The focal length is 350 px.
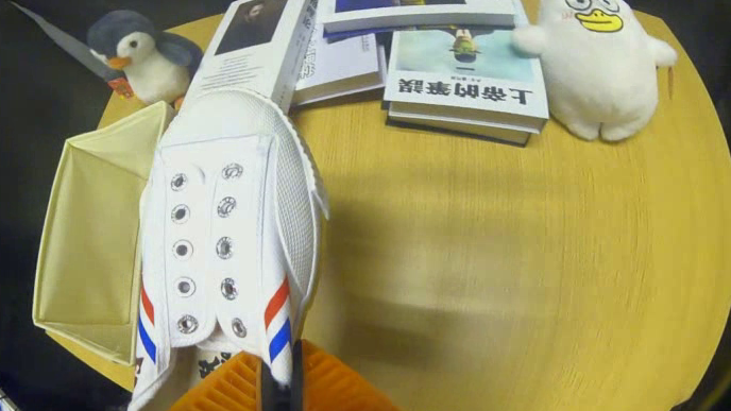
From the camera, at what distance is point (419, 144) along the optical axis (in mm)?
397

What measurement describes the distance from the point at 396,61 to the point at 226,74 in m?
0.221

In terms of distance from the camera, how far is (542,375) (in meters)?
0.298

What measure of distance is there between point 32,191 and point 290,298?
3.605 ft

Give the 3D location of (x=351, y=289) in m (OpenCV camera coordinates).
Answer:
(-0.013, 0.105, 0.372)

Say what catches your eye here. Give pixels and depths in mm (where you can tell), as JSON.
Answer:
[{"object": "white duck plush", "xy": [593, 57]}, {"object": "round wooden table", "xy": [527, 290], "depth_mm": 328}, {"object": "white sneaker", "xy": [227, 237], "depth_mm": 121}, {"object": "beige fabric storage box", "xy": [98, 237], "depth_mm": 361}, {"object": "small penguin plush", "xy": [146, 57], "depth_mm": 384}]

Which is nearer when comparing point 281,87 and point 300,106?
point 281,87

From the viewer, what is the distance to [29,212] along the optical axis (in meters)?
0.672

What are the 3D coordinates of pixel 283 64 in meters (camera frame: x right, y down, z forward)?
(-0.088, -0.189, 0.366)

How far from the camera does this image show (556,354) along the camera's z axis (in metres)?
0.301

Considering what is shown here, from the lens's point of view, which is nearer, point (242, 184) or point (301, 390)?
point (301, 390)

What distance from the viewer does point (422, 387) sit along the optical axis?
326mm

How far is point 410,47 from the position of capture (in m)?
0.355

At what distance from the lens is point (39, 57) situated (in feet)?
1.986

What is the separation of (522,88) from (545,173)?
0.108m

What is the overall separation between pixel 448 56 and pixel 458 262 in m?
0.248

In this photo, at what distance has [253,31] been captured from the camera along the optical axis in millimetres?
414

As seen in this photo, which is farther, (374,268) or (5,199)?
(5,199)
